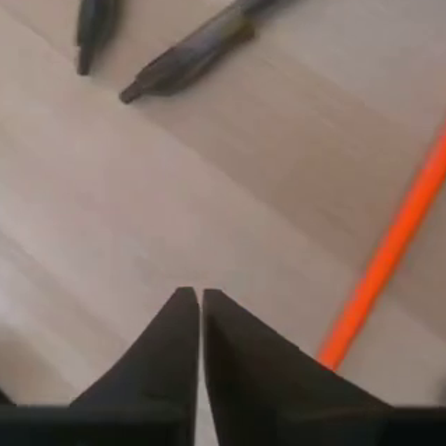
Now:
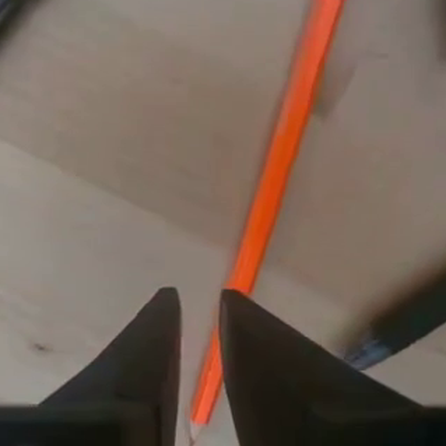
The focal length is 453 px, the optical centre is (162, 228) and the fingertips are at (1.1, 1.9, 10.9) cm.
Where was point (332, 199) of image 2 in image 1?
out of view
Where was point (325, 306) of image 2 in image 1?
[438, 346]
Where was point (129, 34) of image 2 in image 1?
[308, 81]
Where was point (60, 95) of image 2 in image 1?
[243, 122]
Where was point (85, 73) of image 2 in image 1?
[266, 107]
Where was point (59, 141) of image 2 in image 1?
[235, 159]
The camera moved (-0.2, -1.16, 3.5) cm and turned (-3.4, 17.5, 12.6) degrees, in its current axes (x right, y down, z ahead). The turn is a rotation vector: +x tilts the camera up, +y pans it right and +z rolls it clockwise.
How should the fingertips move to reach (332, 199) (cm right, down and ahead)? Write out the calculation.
Match in image 1: out of view, so can't triangulate
Depth ≈ 14.2 cm
Right of the camera = (x - centre x) × depth / focal length = (332 - 162) × 14.2 / 453 = 5.3 cm
Down from the camera = (y - centre y) × depth / focal length = (199 - 228) × 14.2 / 453 = -0.9 cm
From the fingertips = (right, down, depth) - fingertips = (5.3, -0.9, 14.2) - (1.1, 1.9, 10.9) = (4.2, -2.8, 3.3) cm
If I closed now, would that point be between the fingertips? no
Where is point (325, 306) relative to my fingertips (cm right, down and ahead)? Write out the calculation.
Match in image 1: (438, 346)
Lens distortion: small
Without the rotation = (438, 346) rotated by (3.4, -17.5, -12.6) degrees = (286, 264)
Disparity in y = 264 - 306 = -42 px
Pixels from centre = 264 - 228 = 36 px
Depth = (focal length × move down - pixels from centre × move ahead) / disparity = (453 × (-1.16) - 36 × 3.5) / (-42) = (-525.48 - 126) / (-42) = -651.48 / (-42) = 15.5 cm
Right of the camera = (x - centre x) × depth / focal length = (325 - 162) × 15.5 / 453 = 5.6 cm
Down from the camera = (y - centre y) × depth / focal length = (306 - 228) × 15.5 / 453 = 2.7 cm
From the fingertips = (right, down, depth) - fingertips = (5.6, 2.7, 15.5) - (1.1, 1.9, 10.9) = (4.5, 0.8, 4.6) cm
If I closed now, would that point be between the fingertips? no
